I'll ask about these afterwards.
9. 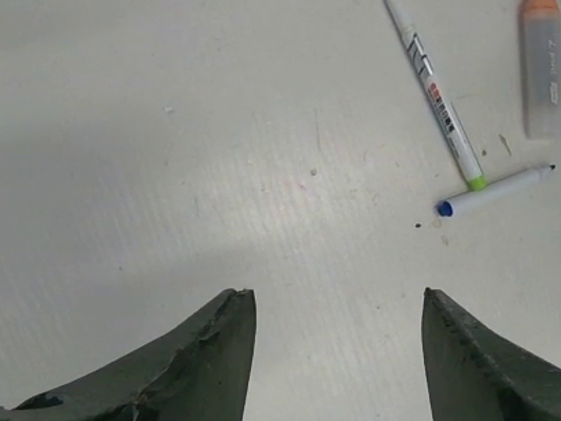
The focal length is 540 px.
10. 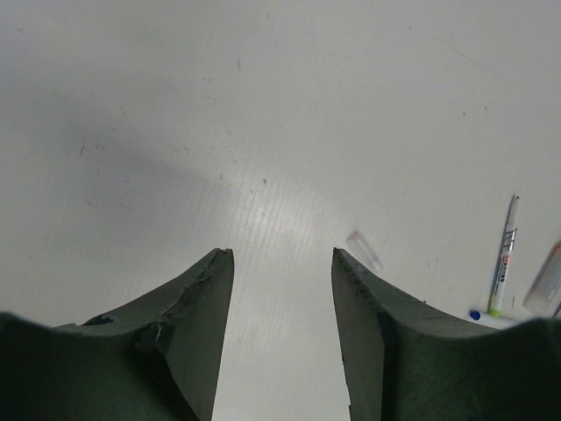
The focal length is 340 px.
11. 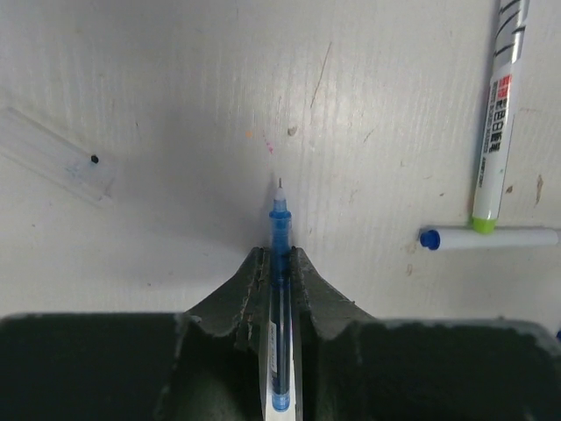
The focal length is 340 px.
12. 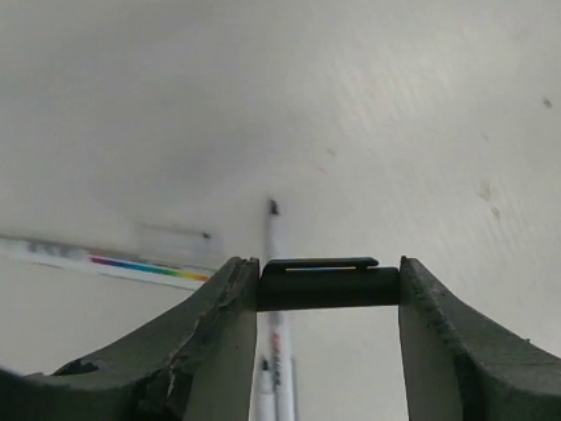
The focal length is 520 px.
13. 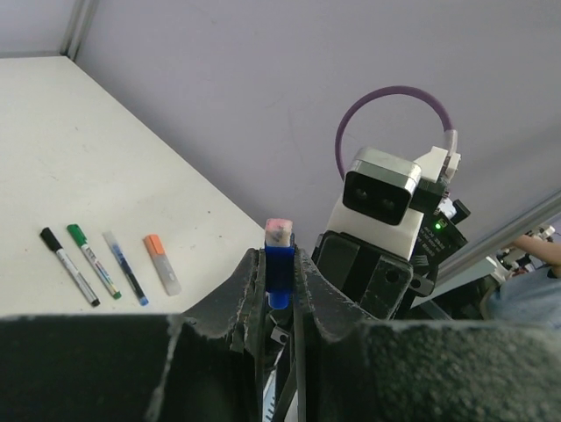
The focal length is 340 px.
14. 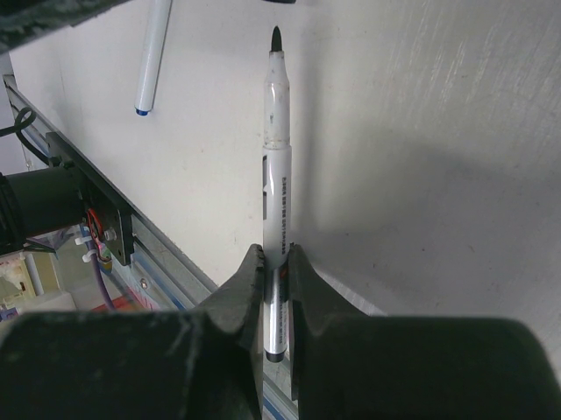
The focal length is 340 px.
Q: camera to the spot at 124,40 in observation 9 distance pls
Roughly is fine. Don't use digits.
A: twenty-eight centimetres
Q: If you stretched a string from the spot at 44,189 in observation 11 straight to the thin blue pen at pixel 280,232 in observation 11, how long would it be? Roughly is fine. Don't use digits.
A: nine centimetres
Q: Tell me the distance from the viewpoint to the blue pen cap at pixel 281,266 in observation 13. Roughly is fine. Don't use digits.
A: fourteen centimetres
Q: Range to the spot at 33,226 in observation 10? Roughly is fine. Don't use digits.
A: twenty-three centimetres
